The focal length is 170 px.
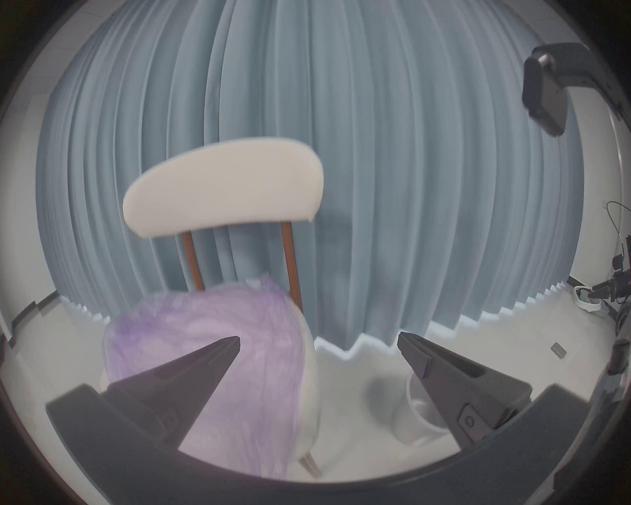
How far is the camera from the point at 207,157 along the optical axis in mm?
290

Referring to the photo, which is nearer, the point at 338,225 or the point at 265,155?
the point at 265,155

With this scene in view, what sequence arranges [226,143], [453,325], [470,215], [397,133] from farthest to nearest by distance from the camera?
[453,325] → [470,215] → [397,133] → [226,143]

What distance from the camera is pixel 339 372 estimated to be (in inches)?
24.01

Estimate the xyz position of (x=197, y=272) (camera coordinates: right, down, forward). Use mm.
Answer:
(-352, 58, 442)

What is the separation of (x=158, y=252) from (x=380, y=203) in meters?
0.837

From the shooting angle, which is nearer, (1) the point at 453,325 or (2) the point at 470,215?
(2) the point at 470,215

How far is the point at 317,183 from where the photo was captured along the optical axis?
291 millimetres

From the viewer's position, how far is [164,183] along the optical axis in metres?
0.290

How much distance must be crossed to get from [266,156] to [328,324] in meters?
0.649

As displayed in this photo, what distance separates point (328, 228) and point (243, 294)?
32.3cm

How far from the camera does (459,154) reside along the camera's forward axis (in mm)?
407

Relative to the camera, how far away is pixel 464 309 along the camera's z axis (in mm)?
716

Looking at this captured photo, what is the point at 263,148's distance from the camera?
288 mm

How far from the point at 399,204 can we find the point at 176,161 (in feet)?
2.009

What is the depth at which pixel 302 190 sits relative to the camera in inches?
11.96

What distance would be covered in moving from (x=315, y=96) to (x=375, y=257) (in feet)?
1.942

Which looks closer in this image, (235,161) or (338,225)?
(235,161)

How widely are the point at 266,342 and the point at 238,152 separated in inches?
14.22

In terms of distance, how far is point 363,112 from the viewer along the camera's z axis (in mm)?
401

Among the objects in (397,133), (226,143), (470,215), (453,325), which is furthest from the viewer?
(453,325)

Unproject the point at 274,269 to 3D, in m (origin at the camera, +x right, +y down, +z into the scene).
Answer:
(-0.145, 0.058, 0.590)

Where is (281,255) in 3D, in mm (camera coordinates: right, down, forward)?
(-115, 9, 567)
